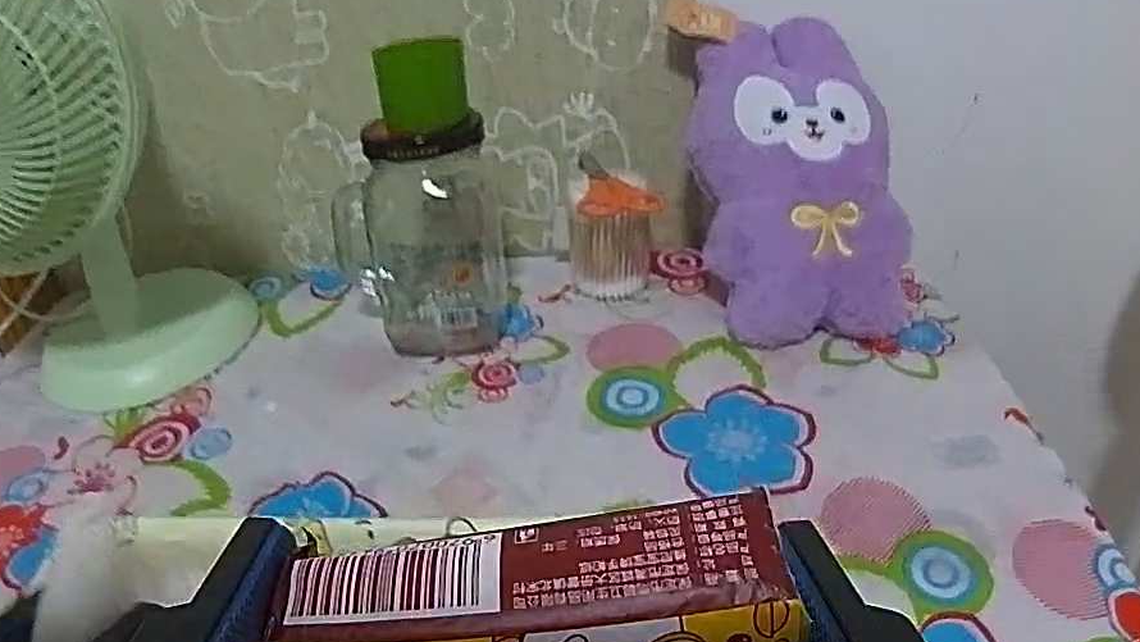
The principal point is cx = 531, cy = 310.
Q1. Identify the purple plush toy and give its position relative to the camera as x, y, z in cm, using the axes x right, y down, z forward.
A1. (15.7, -11.8, 45.3)

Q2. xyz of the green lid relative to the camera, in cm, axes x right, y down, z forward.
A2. (-5.8, -12.8, 41.8)

